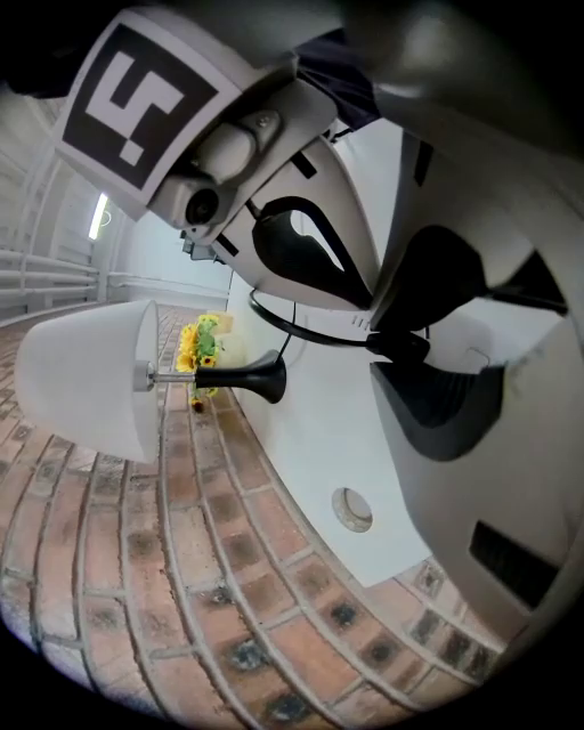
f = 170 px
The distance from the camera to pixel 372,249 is 8.4 centimetres.
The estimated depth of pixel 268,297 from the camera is 34.0 centimetres.
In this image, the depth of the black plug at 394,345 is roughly 9.7 centimetres.
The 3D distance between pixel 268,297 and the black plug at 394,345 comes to 28.5 centimetres.
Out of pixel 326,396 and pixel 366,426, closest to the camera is pixel 366,426.
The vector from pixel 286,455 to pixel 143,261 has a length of 380.8 centimetres.
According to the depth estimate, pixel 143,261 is 235.9 centimetres from the camera.
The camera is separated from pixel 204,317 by 45.7 centimetres.
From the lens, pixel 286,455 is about 25.5 centimetres away.
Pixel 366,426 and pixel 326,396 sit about 5.9 centimetres from each other.
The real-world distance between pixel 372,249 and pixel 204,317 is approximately 46.9 centimetres.
